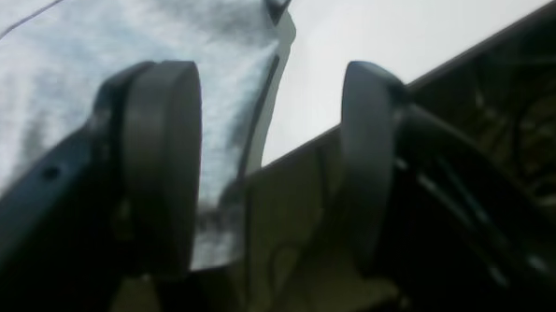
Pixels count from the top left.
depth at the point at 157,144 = 8.5 cm
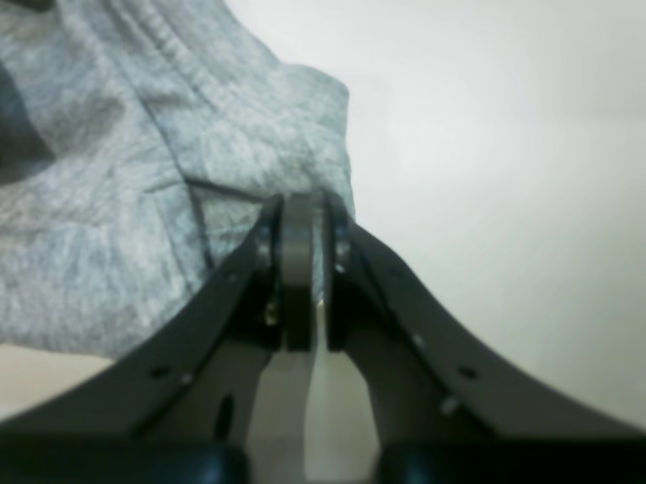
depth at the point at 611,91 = 13.3 cm
